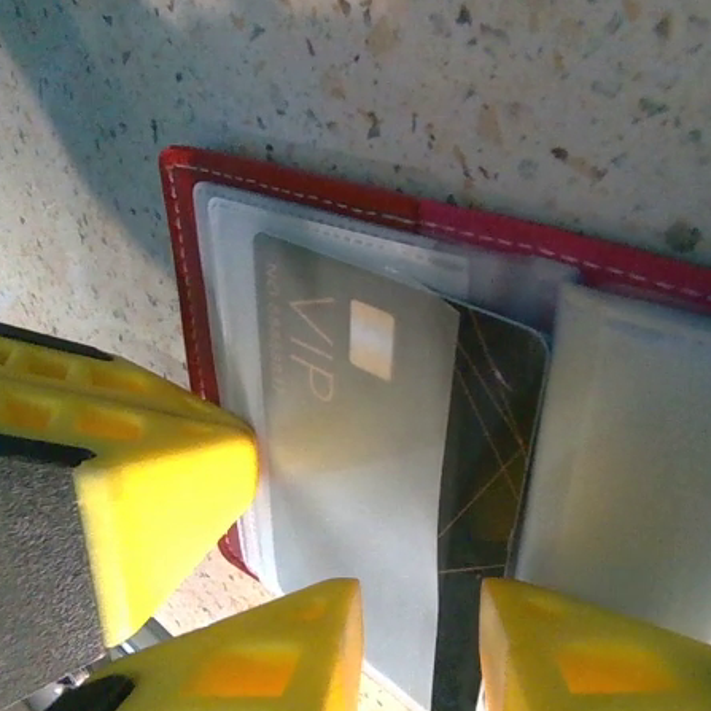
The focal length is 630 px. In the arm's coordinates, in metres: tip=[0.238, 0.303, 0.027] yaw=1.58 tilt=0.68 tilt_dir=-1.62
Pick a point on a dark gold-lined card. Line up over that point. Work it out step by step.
Dark gold-lined card: at (492, 452)
Going straight down, the gripper lands at: (463, 569)
Offset right in the picture ≈ 0.004 m
Offset up in the picture ≈ 0.024 m
Picture right, in the arm's axes = (cos(yaw), sin(yaw)) = (cos(1.58), sin(1.58)) = (-0.009, 1.000)
Picture up, in the arm's axes = (-sin(yaw), cos(yaw)) = (-1.000, -0.009)
Move = offset right · picture right + offset up · picture up = 0.004 · (-0.009, 1.000) + 0.024 · (-1.000, -0.009) = (-0.024, 0.004) m
New position = tip + move = (0.238, 0.303) + (-0.024, 0.004) = (0.214, 0.307) m
Distance to move = √((-0.024)² + 0.004²) = 0.024 m
Lined up already (within 0.02 m)? 0.024 ≥ 0.02, so no
